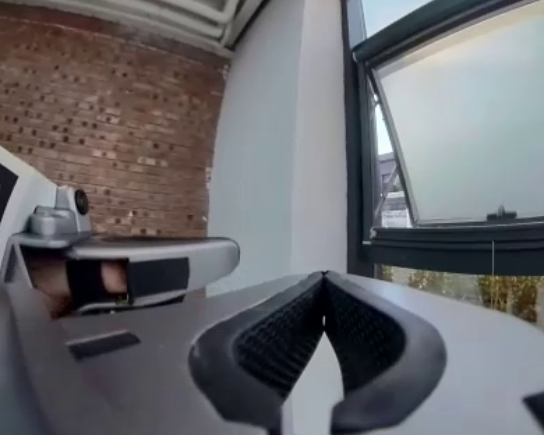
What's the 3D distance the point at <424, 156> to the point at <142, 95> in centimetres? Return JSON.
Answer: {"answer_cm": 180.2}
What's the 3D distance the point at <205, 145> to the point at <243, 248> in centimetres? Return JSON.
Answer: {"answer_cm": 97.0}
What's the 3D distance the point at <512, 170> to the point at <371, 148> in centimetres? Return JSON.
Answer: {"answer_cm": 55.6}
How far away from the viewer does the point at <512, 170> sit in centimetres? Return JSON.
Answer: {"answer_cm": 43.2}
